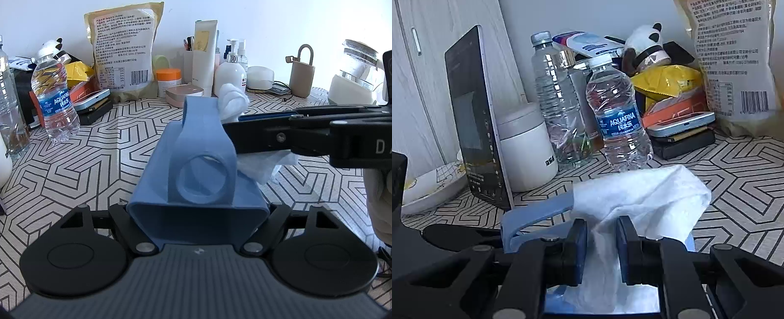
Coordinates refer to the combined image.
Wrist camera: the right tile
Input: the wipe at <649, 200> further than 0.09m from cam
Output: yes
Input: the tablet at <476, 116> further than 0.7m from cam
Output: no
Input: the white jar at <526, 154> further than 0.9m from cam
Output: no
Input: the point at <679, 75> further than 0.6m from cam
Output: no
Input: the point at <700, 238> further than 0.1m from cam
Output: yes
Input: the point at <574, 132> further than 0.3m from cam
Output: yes
